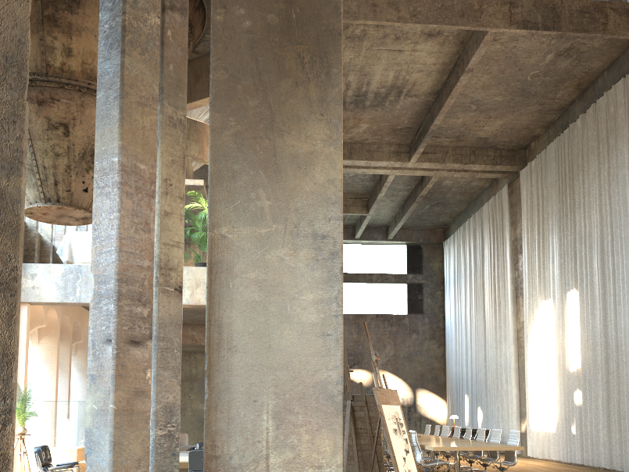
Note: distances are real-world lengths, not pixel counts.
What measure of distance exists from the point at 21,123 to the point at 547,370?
18.3m

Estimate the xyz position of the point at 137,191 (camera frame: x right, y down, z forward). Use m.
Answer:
(-1.24, -0.30, 4.94)

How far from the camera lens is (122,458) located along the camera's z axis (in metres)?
4.43

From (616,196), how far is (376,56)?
6.23 meters

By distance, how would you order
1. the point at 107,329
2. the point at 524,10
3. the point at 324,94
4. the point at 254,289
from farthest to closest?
1. the point at 524,10
2. the point at 324,94
3. the point at 254,289
4. the point at 107,329

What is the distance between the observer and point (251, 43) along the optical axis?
6024 mm

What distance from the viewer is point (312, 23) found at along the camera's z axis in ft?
20.1

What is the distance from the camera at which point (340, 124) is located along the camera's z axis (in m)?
5.91

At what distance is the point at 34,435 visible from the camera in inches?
542

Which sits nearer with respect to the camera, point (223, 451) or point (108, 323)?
point (108, 323)

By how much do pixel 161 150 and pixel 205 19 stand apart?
3094mm

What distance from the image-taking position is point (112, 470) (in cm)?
436

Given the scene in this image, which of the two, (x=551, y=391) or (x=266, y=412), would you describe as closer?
(x=266, y=412)

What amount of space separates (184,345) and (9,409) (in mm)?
17761

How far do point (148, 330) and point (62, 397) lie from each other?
11419 millimetres

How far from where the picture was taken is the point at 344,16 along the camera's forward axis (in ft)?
45.6

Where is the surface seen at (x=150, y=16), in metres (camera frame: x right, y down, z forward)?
(-1.19, -1.56, 5.33)

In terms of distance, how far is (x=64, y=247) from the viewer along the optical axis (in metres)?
13.4

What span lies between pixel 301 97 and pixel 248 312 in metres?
1.85

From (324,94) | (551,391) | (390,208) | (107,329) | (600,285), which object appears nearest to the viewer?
(107,329)

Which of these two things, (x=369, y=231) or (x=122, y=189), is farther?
(x=369, y=231)

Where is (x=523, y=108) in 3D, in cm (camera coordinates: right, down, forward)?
(554, -332, 1883)

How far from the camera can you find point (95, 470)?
4440mm
